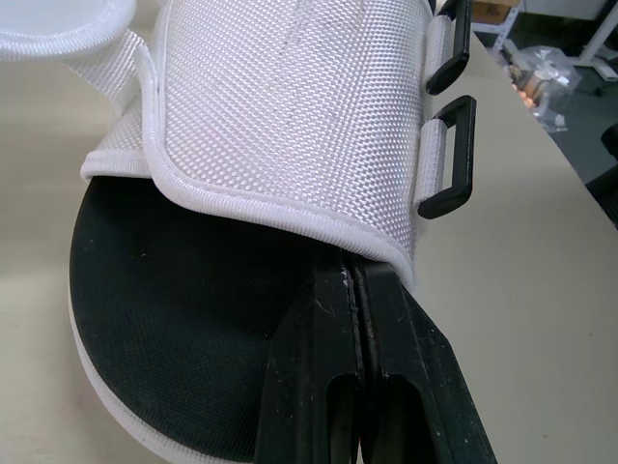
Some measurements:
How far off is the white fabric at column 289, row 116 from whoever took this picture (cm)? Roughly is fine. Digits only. 9
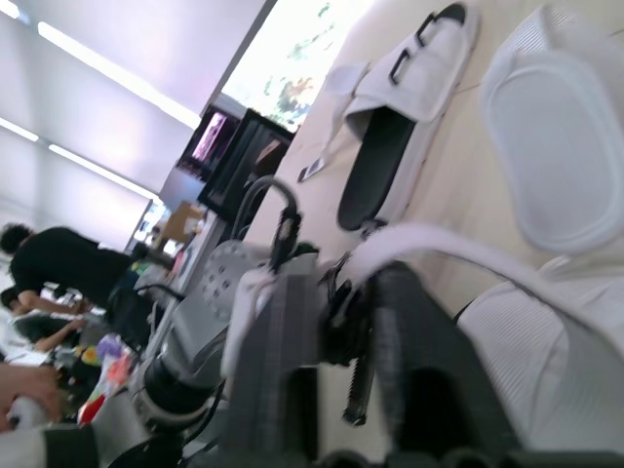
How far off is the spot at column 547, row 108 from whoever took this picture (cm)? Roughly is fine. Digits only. 15
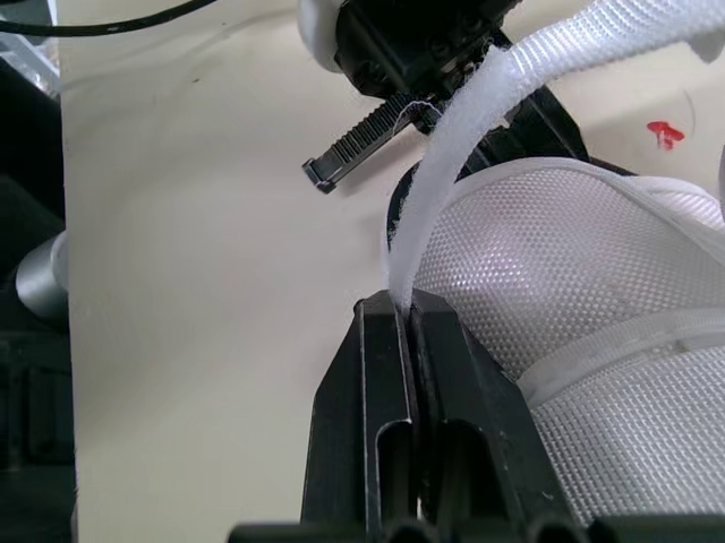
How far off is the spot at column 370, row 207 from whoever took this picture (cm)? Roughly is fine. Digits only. 17
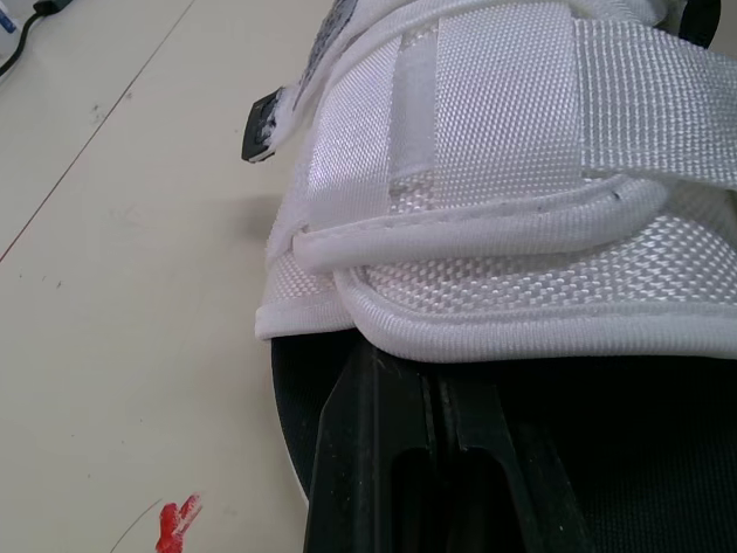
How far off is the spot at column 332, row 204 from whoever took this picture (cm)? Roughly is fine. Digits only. 8
